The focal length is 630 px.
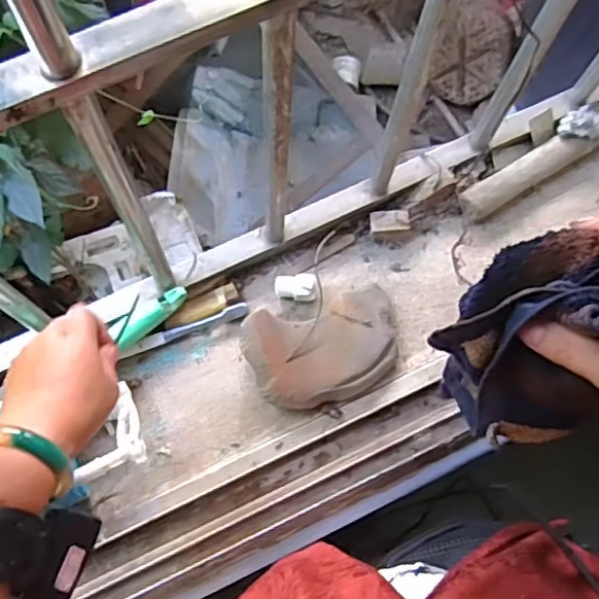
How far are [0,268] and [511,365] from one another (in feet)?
5.282

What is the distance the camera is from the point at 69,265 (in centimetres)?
161.5

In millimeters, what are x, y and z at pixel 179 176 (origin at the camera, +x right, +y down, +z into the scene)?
(-414, -409, 2147)

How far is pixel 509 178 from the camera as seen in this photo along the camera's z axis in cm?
66.3

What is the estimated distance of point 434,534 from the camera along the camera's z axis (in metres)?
0.471

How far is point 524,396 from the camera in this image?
369 mm

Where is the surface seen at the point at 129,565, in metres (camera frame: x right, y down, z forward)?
(-0.146, 0.227, 0.512)

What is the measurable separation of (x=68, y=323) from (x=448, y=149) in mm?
439

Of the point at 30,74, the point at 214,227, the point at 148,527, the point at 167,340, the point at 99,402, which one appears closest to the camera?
the point at 30,74

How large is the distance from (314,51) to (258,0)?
1711mm

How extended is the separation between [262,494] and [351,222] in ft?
0.952

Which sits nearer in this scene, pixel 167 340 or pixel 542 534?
pixel 542 534

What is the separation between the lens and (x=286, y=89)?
0.412 meters

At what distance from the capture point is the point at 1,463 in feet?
1.068

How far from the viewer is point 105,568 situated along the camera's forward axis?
514 mm

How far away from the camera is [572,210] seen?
26.41 inches

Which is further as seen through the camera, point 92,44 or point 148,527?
point 148,527

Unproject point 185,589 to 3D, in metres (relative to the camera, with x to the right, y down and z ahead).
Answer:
(-0.100, 0.254, 0.528)

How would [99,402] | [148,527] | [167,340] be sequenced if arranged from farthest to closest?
1. [167,340]
2. [148,527]
3. [99,402]

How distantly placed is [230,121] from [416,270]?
68.61 inches

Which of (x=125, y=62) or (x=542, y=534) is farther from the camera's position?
(x=542, y=534)

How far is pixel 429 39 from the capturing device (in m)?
0.445

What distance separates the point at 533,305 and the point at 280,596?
26.9 cm
